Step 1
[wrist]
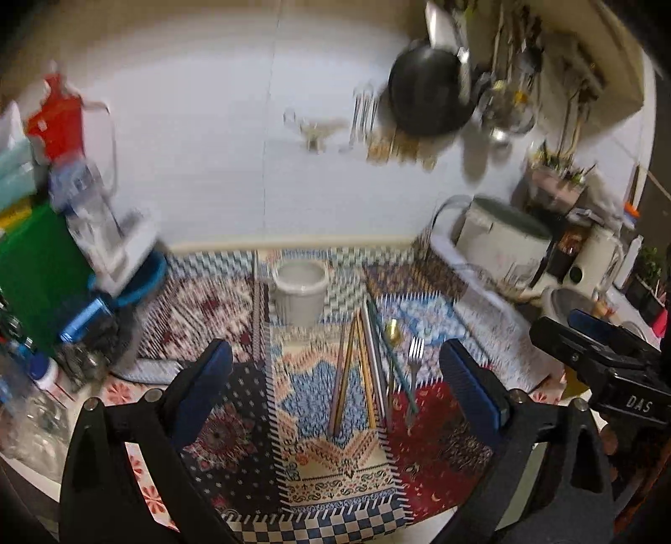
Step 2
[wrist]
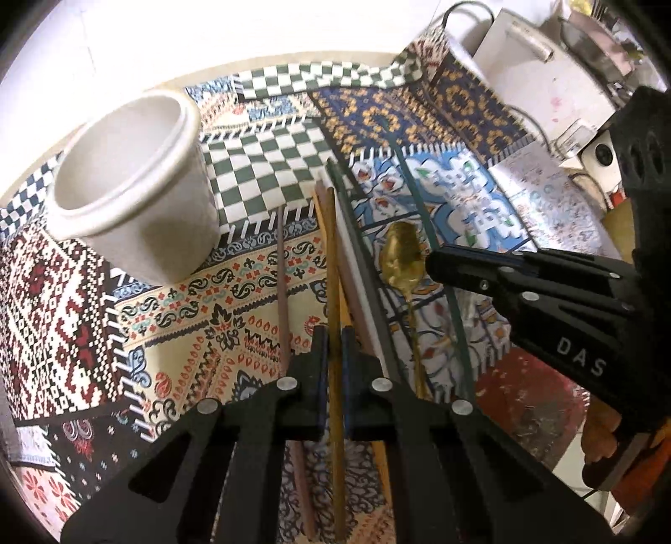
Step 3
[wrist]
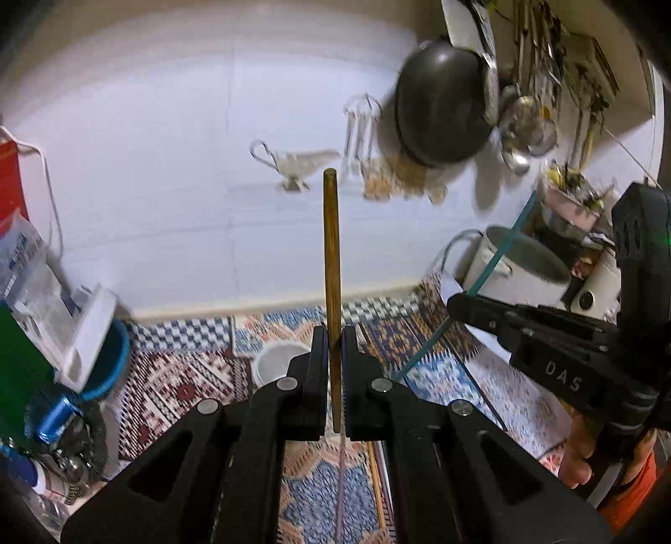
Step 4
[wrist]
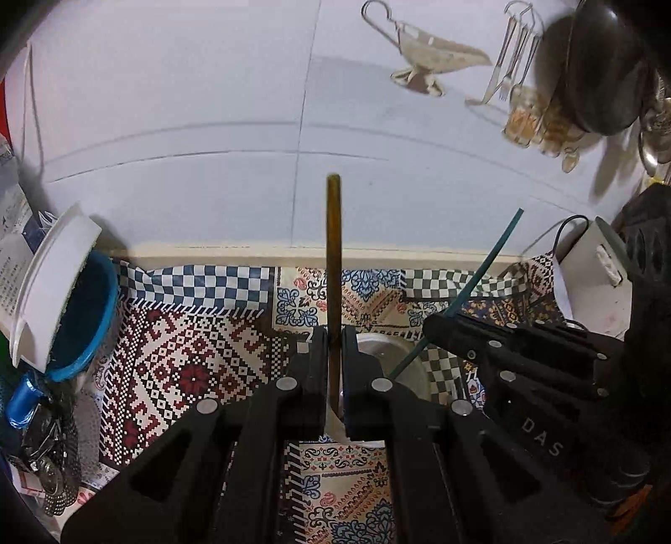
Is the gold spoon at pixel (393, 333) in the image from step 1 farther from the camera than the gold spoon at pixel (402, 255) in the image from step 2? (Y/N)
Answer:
Y
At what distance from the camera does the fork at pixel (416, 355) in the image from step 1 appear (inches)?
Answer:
around 16.1 inches
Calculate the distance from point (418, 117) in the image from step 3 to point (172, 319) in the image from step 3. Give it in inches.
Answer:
around 20.8 inches
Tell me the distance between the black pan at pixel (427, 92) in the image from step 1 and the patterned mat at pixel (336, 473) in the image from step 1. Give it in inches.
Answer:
around 24.6 inches
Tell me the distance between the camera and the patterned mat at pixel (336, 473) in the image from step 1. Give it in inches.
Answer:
around 9.5 inches
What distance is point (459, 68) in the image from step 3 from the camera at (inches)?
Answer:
around 9.6 inches
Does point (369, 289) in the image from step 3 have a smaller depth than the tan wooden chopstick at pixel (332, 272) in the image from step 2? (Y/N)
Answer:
N
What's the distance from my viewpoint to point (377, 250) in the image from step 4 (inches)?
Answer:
around 13.5 inches
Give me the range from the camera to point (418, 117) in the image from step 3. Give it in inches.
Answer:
around 11.8 inches
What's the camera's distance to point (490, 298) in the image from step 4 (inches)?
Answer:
around 14.8 inches
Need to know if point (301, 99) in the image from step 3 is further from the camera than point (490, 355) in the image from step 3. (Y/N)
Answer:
N
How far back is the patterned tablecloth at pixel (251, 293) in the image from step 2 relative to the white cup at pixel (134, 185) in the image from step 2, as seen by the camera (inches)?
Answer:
around 3.3 inches
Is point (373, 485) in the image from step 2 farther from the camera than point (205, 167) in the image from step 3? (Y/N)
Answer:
N
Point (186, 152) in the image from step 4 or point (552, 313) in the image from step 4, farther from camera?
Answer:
point (552, 313) in the image from step 4
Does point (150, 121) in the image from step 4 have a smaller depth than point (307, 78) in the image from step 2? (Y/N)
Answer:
Y
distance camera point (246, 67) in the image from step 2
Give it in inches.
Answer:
around 8.2 inches
